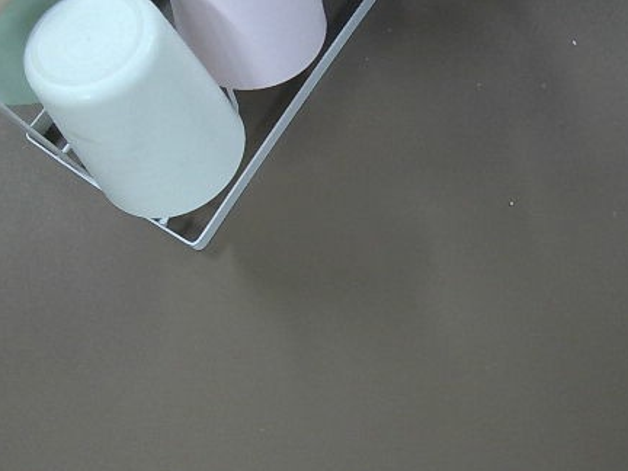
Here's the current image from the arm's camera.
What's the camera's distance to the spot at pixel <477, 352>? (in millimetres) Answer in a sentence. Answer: In camera coordinates, the spot at pixel <477, 352> has a depth of 380 mm.
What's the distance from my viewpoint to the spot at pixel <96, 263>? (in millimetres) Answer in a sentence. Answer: In camera coordinates, the spot at pixel <96, 263> has a depth of 419 mm.
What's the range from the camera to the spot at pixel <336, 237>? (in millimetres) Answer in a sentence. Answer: The scene depth at the spot at pixel <336, 237> is 406 mm.
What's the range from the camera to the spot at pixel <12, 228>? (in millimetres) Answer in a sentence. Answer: The picture puts the spot at pixel <12, 228> at a depth of 431 mm.
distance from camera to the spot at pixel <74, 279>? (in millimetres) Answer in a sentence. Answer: The spot at pixel <74, 279> sits 418 mm from the camera.
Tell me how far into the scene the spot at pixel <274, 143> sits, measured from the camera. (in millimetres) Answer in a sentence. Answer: The distance from the camera to the spot at pixel <274, 143> is 424 mm.
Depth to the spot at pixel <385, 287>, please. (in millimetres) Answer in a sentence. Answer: Along the camera's viewing axis, the spot at pixel <385, 287> is 396 mm out.
